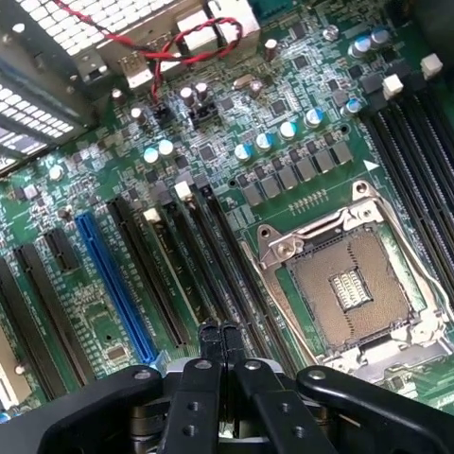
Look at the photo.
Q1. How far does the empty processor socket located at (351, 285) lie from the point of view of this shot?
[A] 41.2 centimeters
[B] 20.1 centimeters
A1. B

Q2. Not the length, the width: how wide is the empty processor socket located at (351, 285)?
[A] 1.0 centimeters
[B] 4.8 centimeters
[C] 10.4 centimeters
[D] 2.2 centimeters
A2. B

